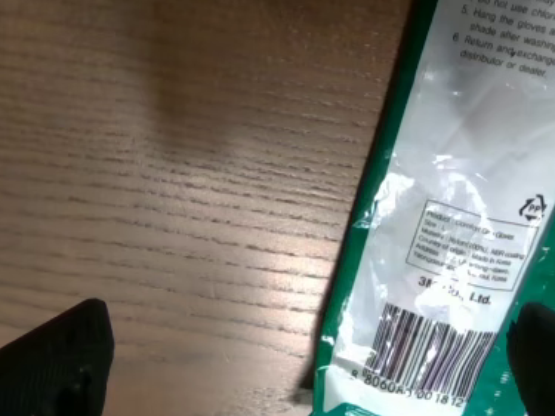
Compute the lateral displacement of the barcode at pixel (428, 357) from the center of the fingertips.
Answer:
Right 3.9cm
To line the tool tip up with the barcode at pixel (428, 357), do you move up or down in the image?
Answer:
Down
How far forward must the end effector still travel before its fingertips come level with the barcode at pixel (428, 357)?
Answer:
3.8cm
